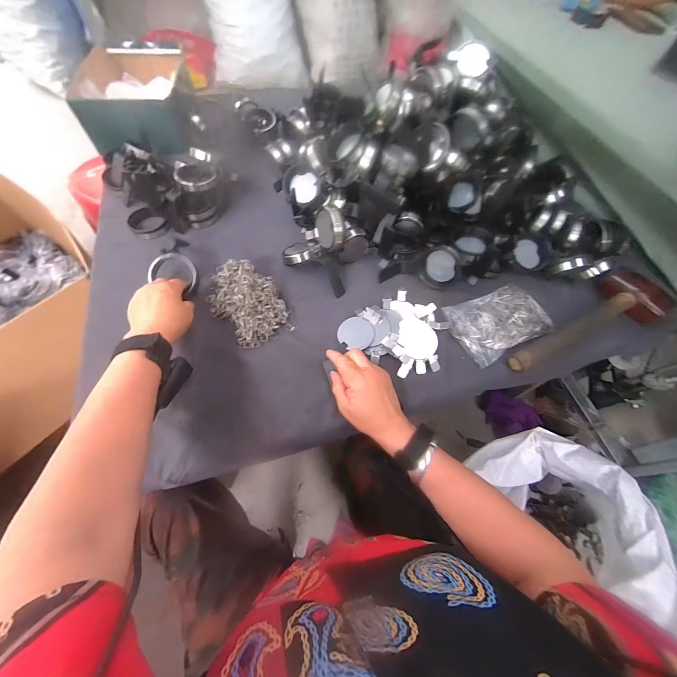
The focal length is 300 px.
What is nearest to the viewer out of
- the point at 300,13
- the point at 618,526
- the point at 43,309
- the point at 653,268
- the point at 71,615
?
the point at 71,615

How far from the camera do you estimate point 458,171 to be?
1.694 ft

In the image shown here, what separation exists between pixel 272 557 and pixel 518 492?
0.512m

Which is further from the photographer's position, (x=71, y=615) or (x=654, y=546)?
(x=654, y=546)

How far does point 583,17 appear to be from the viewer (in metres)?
0.705

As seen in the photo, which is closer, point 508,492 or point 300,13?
point 508,492

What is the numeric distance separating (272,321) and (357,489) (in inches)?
11.70

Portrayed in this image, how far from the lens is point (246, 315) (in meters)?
0.442

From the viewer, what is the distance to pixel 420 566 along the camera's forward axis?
270 mm

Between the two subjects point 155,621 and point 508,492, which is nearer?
point 155,621

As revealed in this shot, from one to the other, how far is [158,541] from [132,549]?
0.725 ft

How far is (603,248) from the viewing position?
1.717 ft

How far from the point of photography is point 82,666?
159 mm

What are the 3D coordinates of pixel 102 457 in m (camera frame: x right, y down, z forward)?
(-0.200, 0.101, 0.250)

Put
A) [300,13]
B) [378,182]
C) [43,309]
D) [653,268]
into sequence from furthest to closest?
1. [300,13]
2. [43,309]
3. [653,268]
4. [378,182]

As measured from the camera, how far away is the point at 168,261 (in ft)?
1.584

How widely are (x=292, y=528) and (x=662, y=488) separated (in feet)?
3.016

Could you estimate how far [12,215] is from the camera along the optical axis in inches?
36.28

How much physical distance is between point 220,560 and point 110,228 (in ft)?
1.878

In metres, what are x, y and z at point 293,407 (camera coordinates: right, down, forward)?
(-0.063, 0.096, 0.411)

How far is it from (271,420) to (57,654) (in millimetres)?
257

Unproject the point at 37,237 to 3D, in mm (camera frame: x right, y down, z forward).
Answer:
(-979, -327, 959)

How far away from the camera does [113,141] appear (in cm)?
64.1
